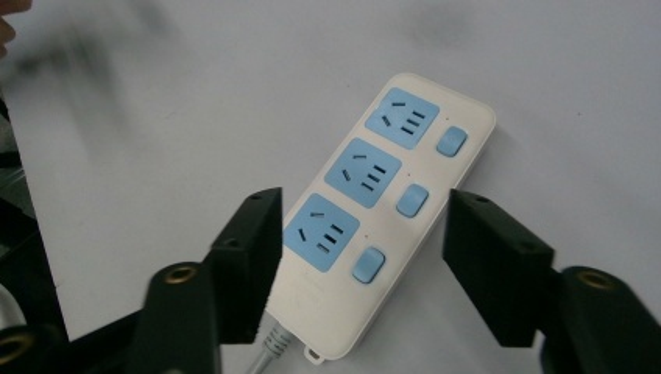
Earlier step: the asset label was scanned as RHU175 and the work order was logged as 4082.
> From where the camera stands, is the point at (136, 100) or the point at (298, 225) closer?
Looks like the point at (298, 225).
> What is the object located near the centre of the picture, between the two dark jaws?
It is a power strip.
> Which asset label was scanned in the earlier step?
RHU175
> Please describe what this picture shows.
A white power strip with three blue sockets and three blue switches lies on a pale surface, with the black jaws of a gripper in the foreground.
> If I'm looking through this camera, how far away is the strip at (385, 203) in meters? Roughly is fine.
I'd estimate 0.18 m.
